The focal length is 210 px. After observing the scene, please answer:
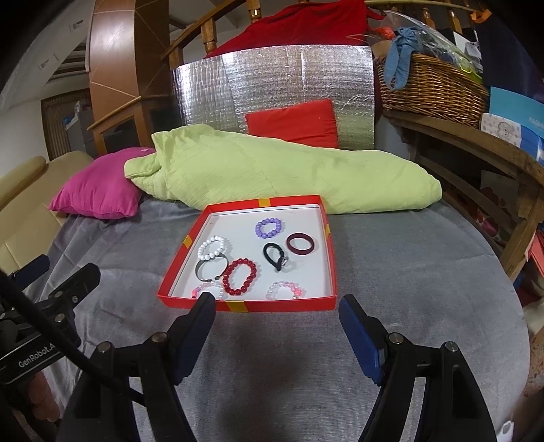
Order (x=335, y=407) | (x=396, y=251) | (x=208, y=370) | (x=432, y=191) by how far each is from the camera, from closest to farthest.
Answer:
(x=335, y=407), (x=208, y=370), (x=396, y=251), (x=432, y=191)

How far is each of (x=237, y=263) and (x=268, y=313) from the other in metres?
0.109

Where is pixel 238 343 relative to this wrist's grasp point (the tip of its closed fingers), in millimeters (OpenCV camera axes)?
(-47, 93, 104)

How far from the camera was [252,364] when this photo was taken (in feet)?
0.687

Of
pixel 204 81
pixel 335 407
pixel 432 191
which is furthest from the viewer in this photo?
pixel 204 81

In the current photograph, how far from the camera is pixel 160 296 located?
0.278m

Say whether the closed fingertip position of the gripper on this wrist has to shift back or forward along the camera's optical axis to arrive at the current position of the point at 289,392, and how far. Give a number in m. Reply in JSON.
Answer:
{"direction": "forward", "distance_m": 0.049}

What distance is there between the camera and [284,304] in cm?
25.4

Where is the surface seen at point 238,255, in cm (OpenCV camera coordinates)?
(-6.5, 2.9, 36.1)

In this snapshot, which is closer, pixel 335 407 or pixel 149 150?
pixel 335 407

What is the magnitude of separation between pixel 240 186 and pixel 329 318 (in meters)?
0.339

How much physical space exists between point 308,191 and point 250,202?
5.20 inches

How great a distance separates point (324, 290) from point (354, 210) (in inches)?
9.16

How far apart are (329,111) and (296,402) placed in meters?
1.014

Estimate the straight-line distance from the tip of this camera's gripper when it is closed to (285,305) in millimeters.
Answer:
135

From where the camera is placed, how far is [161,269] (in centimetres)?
36.1

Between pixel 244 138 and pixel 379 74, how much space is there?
2.078 feet

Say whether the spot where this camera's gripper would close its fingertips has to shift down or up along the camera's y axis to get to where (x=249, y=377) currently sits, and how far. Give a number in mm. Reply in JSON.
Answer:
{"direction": "down", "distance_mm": 118}

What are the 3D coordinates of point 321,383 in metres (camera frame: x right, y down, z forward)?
(0.049, 0.155, 0.183)

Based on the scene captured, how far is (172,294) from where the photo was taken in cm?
30.9

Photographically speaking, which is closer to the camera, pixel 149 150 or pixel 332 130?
pixel 149 150

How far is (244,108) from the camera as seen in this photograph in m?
0.866

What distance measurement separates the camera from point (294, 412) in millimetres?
160

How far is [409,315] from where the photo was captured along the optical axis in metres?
0.229

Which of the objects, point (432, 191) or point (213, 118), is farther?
point (213, 118)

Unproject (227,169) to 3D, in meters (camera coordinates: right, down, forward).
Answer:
(-0.108, -0.159, 0.447)

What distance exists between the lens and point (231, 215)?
1.558 feet
